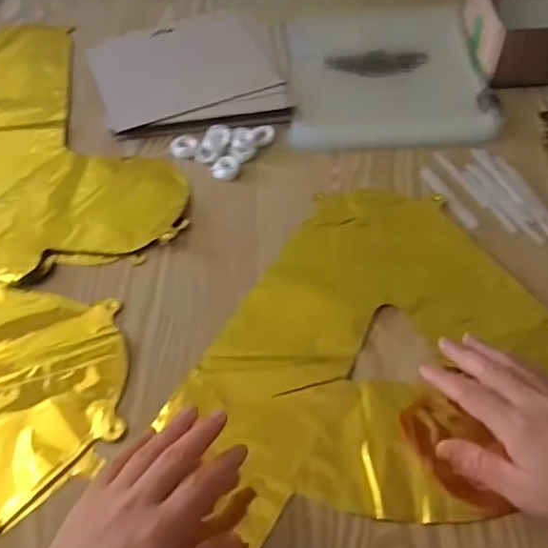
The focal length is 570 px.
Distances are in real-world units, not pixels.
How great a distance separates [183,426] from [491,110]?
0.444 m

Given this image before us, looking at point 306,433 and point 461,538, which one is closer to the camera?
point 461,538

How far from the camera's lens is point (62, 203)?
54.7cm

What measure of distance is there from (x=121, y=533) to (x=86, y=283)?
9.46 inches

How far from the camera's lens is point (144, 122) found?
0.610 meters

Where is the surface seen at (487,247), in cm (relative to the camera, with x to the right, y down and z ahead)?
(18.6, -2.4, 50.3)

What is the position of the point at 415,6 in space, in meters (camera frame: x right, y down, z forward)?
(0.181, -0.344, 0.717)

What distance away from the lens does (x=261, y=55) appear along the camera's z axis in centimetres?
66.2

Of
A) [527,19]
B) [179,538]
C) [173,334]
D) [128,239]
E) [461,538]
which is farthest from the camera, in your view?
[527,19]

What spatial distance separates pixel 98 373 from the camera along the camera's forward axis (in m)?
0.448

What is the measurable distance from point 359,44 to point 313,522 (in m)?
0.543

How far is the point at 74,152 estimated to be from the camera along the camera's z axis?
59.0 cm

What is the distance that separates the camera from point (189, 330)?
0.468 m

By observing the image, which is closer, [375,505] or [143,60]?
[375,505]

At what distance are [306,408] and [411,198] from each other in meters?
0.230

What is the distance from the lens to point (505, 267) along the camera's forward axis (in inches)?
19.33

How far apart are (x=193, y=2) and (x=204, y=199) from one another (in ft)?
1.190

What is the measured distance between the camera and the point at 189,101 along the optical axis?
62.7cm

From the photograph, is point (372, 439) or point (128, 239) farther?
point (128, 239)

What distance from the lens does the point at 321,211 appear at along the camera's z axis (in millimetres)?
535

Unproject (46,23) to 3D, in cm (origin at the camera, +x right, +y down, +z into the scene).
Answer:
(-30.5, -33.6, 73.5)

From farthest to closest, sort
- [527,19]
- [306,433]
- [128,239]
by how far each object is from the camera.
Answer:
[527,19], [128,239], [306,433]

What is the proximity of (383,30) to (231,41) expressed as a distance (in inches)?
7.47
